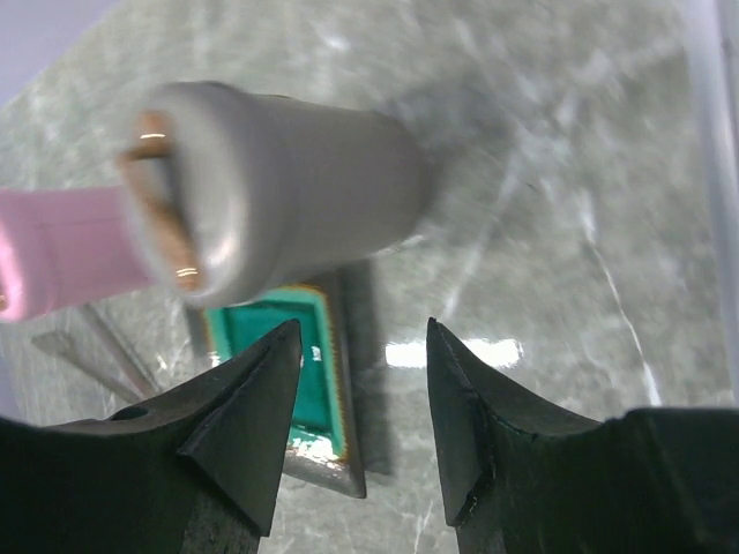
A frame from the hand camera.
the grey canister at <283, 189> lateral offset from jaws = 4 centimeters to the left
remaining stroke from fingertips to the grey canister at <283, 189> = 7 centimeters
